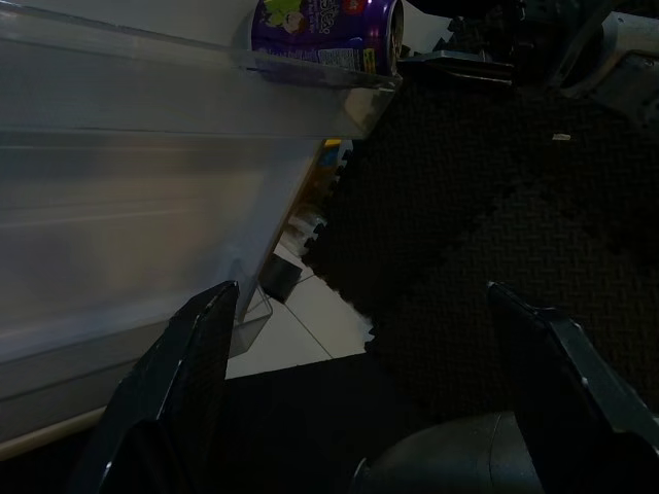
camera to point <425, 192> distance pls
about 98.5 cm
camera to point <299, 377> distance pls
about 86.8 cm
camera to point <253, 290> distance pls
about 52.2 cm
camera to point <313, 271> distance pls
about 111.0 cm
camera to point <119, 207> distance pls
about 34.0 cm
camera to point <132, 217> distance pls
about 35.8 cm
